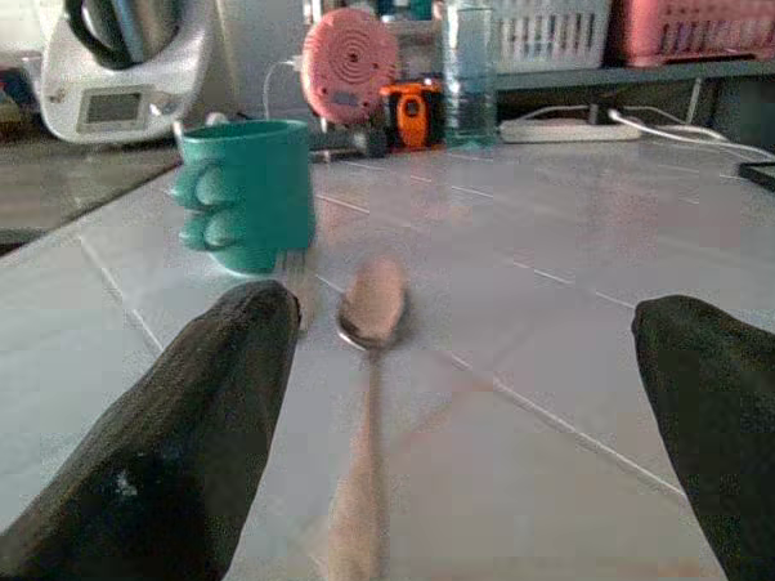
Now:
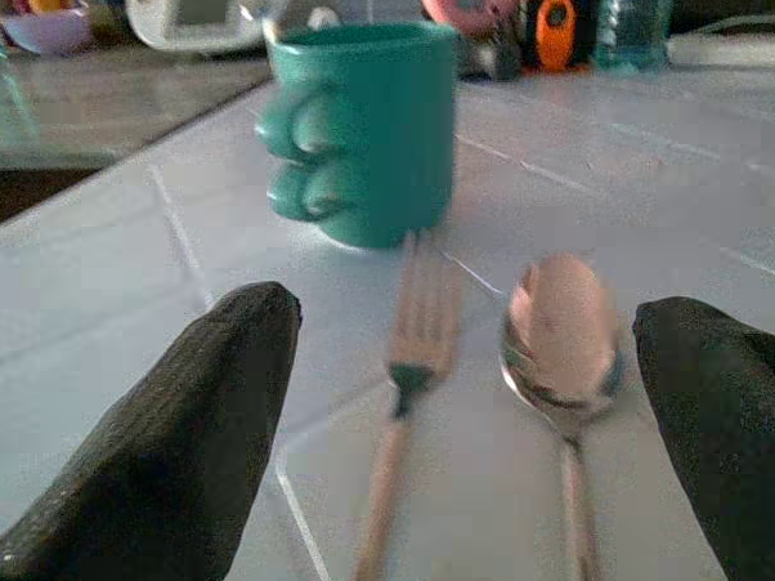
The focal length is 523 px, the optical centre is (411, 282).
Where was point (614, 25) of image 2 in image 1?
[456, 114]
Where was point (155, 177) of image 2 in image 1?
[82, 241]
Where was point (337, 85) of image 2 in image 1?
[228, 161]
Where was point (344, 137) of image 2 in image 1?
[233, 195]
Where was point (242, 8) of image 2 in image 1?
[152, 106]
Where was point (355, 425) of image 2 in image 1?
hidden
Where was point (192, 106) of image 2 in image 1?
[107, 189]
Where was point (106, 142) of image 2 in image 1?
[30, 221]
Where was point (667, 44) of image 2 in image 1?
[499, 127]
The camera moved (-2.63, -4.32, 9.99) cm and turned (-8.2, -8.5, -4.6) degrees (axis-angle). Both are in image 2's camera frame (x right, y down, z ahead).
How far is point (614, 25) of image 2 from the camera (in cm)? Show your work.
Same point in image 1: (456, 114)
Lens distortion: small
Without the rotation = (456, 114) rotated by (8.2, 8.5, 4.6) degrees = (559, 29)
Parallax in x = 559 − 614 = -55 px
Pixels from centre = 559 − 411 = 148 px
Depth = (focal length × move right − pixels from centre × move ahead) ÷ parallax = (523 × (-2.63) − 148 × 9.99) ÷ (-55) = (-1375.49 − 1478.52) ÷ (-55) = -2854.01 ÷ (-55) = 51.9 cm
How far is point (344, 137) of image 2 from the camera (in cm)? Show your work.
Same point in image 1: (233, 195)
Lens distortion: small
Without the rotation = (233, 195) rotated by (8.2, 8.5, 4.6) degrees = (322, 109)
Parallax in y = 109 − 137 = -28 px
Pixels from centre = 109 − 282 = -173 px
Depth = (focal length × move down − pixels from centre × move ahead) ÷ parallax = (523 × (-4.32) − (-173) × 9.99) ÷ (-28) = (-2259.36 − (-1728.27)) ÷ (-28) = -531.09 ÷ (-28) = 19.0 cm
